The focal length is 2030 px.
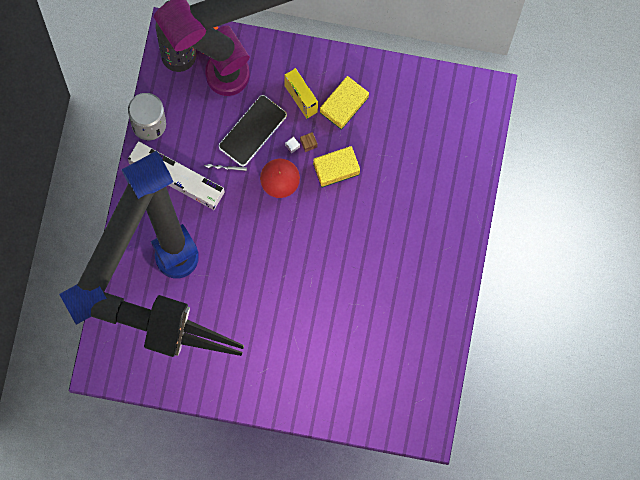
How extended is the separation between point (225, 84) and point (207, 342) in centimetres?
69.0

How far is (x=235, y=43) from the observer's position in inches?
163.98

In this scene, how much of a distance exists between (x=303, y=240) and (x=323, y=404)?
1.151 ft

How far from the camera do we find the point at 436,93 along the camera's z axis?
4352 mm

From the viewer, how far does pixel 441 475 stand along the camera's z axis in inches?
197.19

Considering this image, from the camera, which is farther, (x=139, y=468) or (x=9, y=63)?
(x=139, y=468)

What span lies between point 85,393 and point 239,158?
23.34 inches

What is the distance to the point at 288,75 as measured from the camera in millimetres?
4271

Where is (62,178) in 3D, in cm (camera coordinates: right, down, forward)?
(-65.7, -15.7, 516.9)

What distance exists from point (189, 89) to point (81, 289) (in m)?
0.663

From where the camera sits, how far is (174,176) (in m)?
4.258

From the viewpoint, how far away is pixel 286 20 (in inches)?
207.70

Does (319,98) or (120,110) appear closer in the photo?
(319,98)

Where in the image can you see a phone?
(252, 130)

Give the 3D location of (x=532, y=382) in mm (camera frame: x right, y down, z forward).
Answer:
(531, 356, 5066)

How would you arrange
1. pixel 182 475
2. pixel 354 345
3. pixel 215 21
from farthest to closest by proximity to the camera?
1. pixel 182 475
2. pixel 354 345
3. pixel 215 21

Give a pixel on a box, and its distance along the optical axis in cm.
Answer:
(301, 93), 426.3 cm

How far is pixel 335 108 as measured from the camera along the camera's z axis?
4.307 meters

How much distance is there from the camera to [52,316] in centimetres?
508.6
